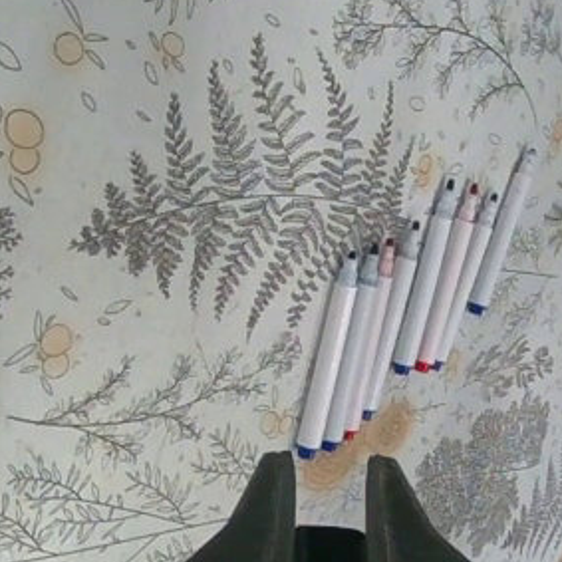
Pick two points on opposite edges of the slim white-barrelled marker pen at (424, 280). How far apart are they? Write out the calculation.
Real size ≈ 8.8 cm
Opposite edges: (400, 374), (452, 179)
Size in the image = √((452 - 400)² + (374 - 179)²) = 202 px
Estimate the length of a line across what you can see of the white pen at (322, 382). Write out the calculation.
Real size ≈ 8.5 cm
Opposite edges: (305, 459), (352, 252)
Size in the image = √((352 - 305)² + (459 - 252)²) = 212 px
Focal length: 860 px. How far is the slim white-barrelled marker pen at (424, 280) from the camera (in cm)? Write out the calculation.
Distance from the camera = focal length · real size / size in the image = 860 · 8.8 / 202 = 37.5 cm
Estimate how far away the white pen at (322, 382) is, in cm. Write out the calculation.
Distance from the camera = focal length · real size / size in the image = 860 · 8.5 / 212 = 34.5 cm
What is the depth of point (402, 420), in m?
0.409
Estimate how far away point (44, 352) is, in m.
0.244
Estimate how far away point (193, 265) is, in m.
0.277
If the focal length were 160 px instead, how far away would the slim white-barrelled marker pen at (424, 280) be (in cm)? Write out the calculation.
Distance from the camera = focal length · real size / size in the image = 160 · 8.8 / 202 = 7.0 cm
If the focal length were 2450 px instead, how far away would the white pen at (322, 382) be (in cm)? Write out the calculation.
Distance from the camera = focal length · real size / size in the image = 2450 · 8.5 / 212 = 98.2 cm
